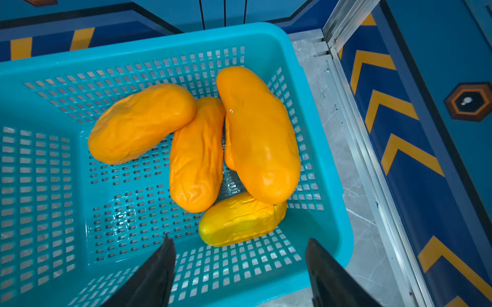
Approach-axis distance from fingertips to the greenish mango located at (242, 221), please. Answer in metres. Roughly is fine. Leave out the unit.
0.09
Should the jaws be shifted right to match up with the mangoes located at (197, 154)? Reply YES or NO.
NO
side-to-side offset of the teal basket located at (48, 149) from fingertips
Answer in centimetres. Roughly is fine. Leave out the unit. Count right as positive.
-25
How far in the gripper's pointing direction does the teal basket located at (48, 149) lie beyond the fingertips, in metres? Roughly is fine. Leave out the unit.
0.13
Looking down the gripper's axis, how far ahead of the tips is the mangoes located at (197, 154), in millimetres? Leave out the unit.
123
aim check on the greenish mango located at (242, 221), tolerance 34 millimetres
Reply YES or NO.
NO
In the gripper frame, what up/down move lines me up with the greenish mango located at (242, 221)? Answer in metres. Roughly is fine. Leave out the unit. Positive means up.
-0.08
